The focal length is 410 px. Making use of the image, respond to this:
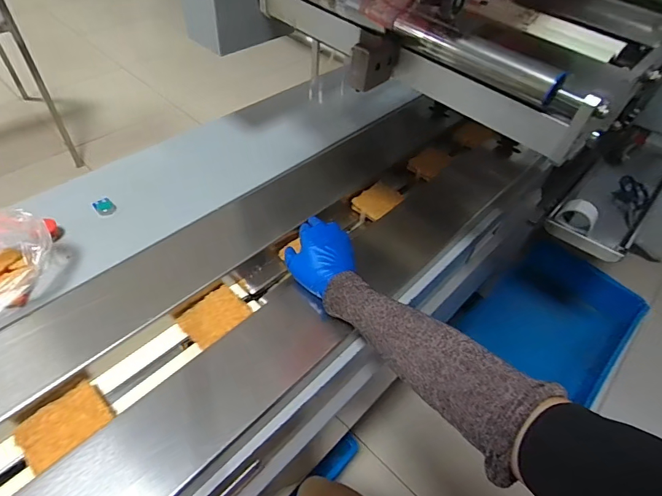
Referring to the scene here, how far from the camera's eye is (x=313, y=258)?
0.606 metres

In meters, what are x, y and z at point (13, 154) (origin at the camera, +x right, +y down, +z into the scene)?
(-1.645, -0.485, 2.115)

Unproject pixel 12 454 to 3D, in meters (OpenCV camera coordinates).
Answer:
(-0.382, 0.248, 0.491)

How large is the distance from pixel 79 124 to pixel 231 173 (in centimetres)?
166.9

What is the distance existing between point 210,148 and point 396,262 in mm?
527

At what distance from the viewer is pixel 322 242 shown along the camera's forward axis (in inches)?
24.29

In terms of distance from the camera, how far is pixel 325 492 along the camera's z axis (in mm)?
712

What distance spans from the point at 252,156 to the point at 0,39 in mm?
1955

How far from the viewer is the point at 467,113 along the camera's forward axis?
1.603 ft

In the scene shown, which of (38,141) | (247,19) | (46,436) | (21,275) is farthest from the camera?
(38,141)

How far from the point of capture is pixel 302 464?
1.223 meters

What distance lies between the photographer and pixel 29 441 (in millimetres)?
470

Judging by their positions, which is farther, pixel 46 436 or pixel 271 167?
pixel 271 167

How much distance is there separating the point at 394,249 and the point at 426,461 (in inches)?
24.48

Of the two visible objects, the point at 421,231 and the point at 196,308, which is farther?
the point at 421,231

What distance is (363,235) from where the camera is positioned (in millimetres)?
1046

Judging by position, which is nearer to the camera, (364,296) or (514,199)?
(364,296)

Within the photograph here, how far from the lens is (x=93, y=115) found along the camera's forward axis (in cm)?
222.4

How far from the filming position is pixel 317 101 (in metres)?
1.110

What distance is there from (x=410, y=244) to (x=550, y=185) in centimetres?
42.5

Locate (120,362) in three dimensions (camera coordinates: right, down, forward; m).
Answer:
(-0.294, 0.160, 0.571)

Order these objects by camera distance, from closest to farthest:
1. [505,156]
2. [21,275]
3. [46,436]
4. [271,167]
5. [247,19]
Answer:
[46,436] < [21,275] < [247,19] < [505,156] < [271,167]

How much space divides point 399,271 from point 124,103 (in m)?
2.036
